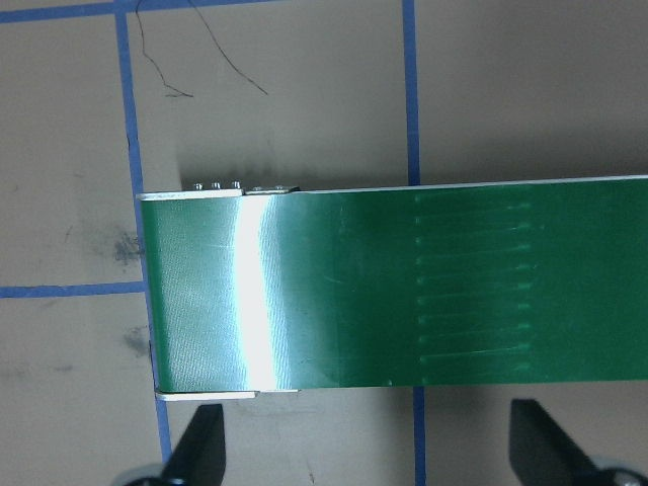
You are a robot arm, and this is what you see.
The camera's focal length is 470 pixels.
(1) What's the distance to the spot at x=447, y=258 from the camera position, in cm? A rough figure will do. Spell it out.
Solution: Thirty-five centimetres
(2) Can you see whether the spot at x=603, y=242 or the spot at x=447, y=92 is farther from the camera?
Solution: The spot at x=447, y=92
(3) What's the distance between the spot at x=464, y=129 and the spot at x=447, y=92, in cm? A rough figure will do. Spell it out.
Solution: Three centimetres
